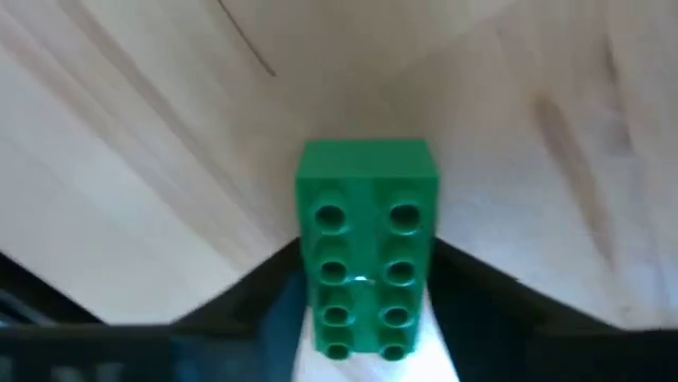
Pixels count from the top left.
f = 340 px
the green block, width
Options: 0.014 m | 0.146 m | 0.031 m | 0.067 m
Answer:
0.031 m
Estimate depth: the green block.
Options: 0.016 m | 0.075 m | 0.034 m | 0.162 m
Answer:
0.075 m
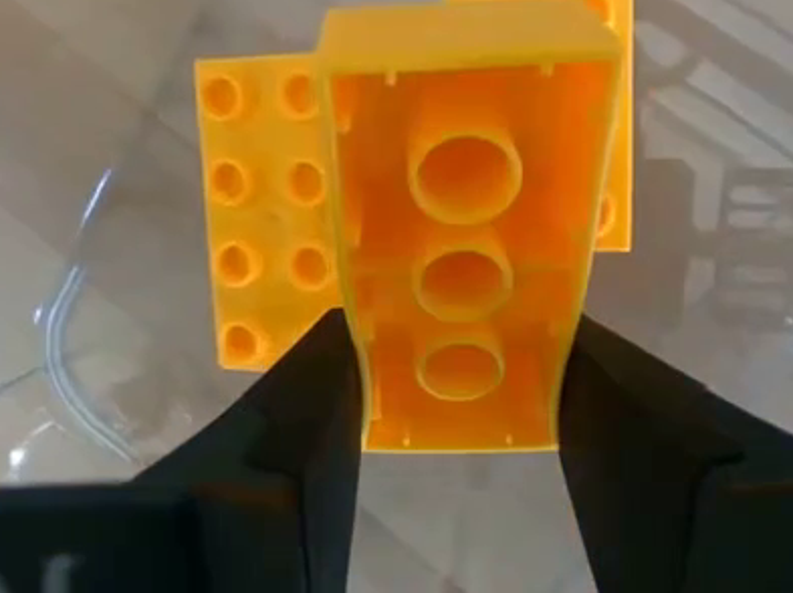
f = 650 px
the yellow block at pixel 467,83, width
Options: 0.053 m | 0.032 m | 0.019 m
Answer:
0.032 m
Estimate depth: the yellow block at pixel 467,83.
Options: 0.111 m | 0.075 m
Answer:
0.075 m
